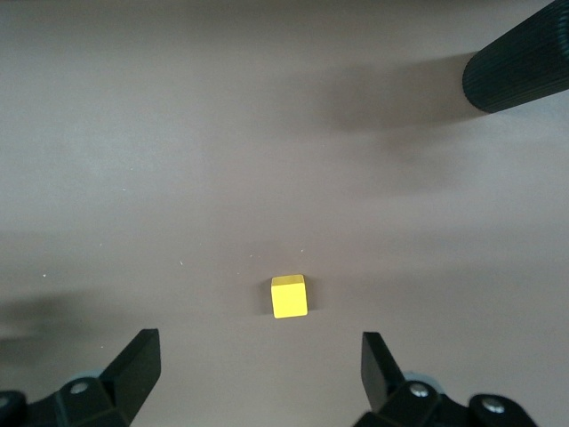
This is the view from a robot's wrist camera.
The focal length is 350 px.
Calculate the end-effector-frame translation, excluding approach, that aligns the gripper with the black ribbed cylinder. In millimeters, please. Use signs: + is right and up.

+282, +200

What's the camera's distance to the yellow block? In millimeters, please.

500

Approach-axis distance from fingertips to the black ribbed cylinder, please. In millimeters, please.

250

Is the yellow block leftward or rightward of the gripper?

right

